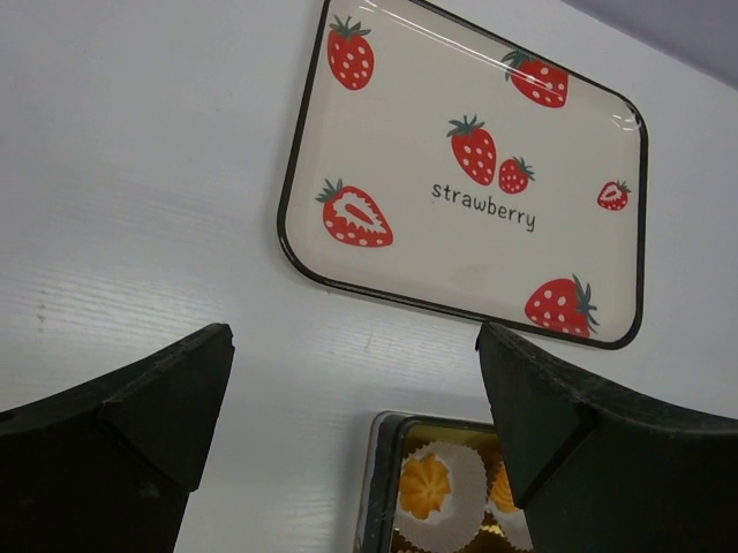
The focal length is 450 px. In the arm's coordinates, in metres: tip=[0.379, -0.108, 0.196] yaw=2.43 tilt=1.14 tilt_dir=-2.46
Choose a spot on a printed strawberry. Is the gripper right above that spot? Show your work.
Printed strawberry: at (354, 221)
Going straight down, the gripper lands at: (270, 357)
Error right in the image ≈ 0.059 m
Error up in the image ≈ 0.105 m
Image right, in the arm's axes = (cos(yaw), sin(yaw)) = (cos(2.43), sin(2.43)) = (-0.757, 0.653)
Image up, in the arm's axes = (-sin(yaw), cos(yaw)) = (-0.653, -0.757)
Move = error right × image right + error up × image up = 0.059 × (-0.757, 0.653) + 0.105 × (-0.653, -0.757) = (-0.113, -0.041) m
Goal = tip + move = (0.379, -0.108) + (-0.113, -0.041) = (0.266, -0.149) m
Length of the move = √((-0.113)² + (-0.041)²) = 0.120 m
Lined up (within 0.02 m)? 0.120 ≥ 0.02, so no
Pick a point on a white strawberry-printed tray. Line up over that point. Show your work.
White strawberry-printed tray: at (465, 181)
Going straight down, the gripper lands at: (270, 357)
Error right in the image ≈ 0.160 m
Error up in the image ≈ 0.153 m
Image right, in the arm's axes = (cos(yaw), sin(yaw)) = (cos(2.43), sin(2.43)) = (-0.757, 0.653)
Image up, in the arm's axes = (-sin(yaw), cos(yaw)) = (-0.653, -0.757)
Move = error right × image right + error up × image up = 0.160 × (-0.757, 0.653) + 0.153 × (-0.653, -0.757) = (-0.221, -0.011) m
Goal = tip + move = (0.379, -0.108) + (-0.221, -0.011) = (0.158, -0.119) m
Length of the move = √((-0.221)² + (-0.011)²) = 0.221 m
Lined up already (within 0.02 m)? 0.221 ≥ 0.02, so no
